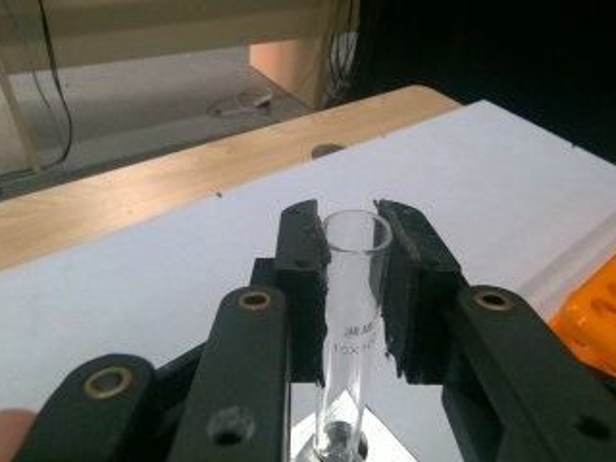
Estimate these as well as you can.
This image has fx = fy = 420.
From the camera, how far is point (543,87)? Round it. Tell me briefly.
106 centimeters, roughly.
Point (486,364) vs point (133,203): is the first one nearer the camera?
Yes.
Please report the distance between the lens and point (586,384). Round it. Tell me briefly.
About 5 centimeters from the camera.
